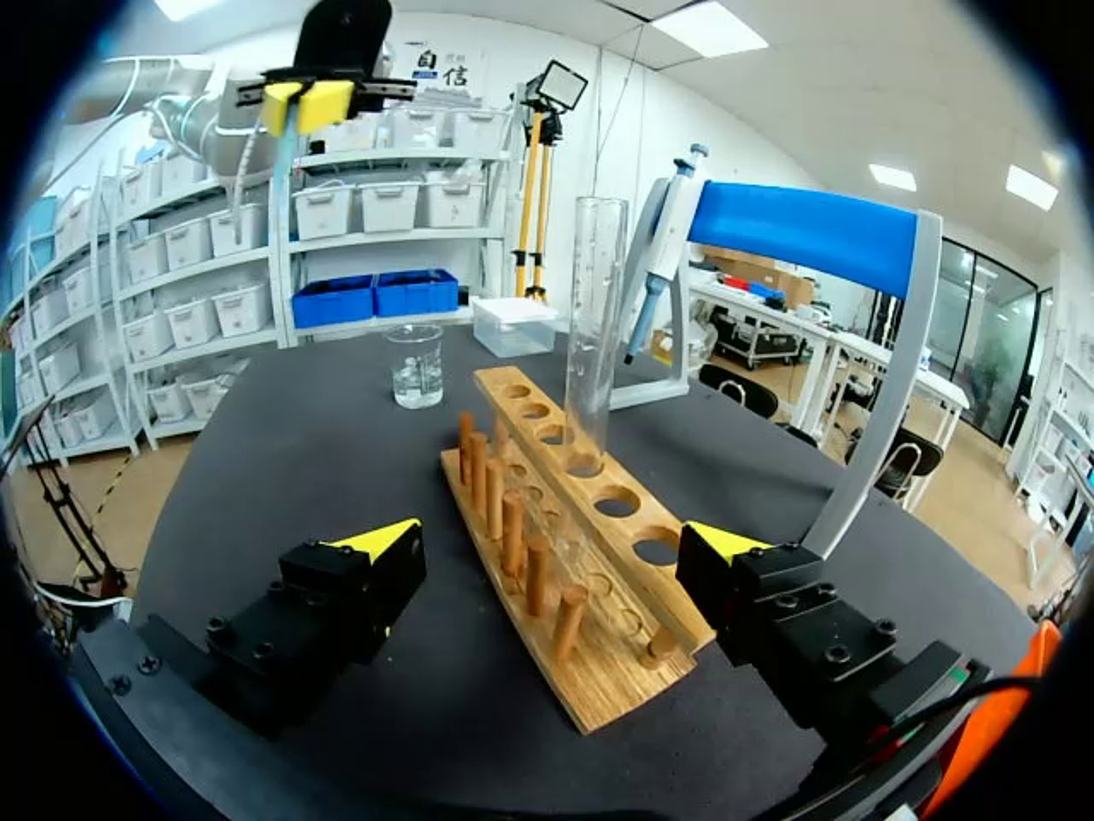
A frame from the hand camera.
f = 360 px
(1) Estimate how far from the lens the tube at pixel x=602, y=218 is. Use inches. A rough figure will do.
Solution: Roughly 5 inches
